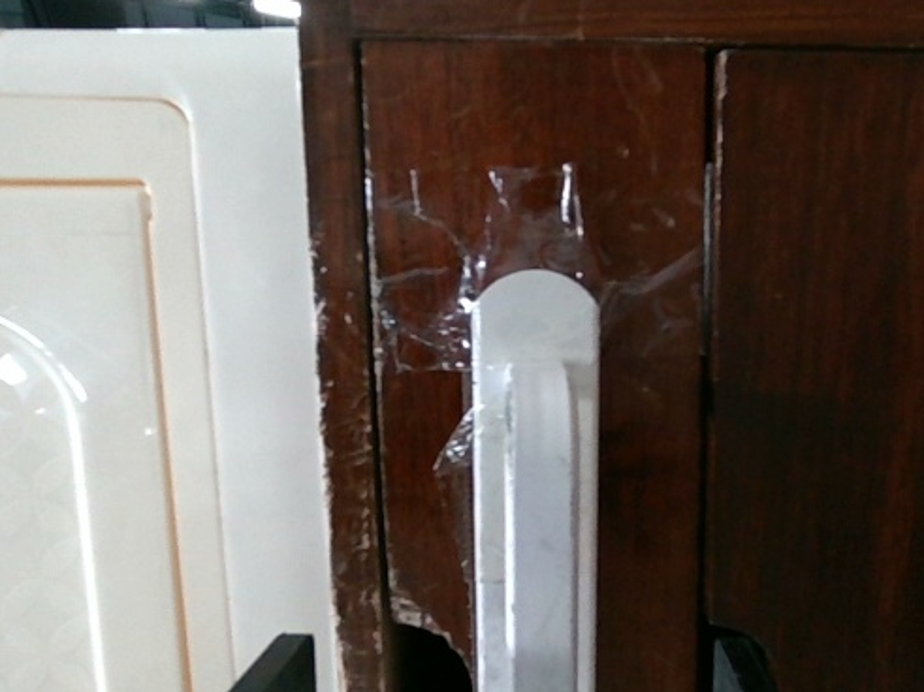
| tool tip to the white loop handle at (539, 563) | 2.2cm. |
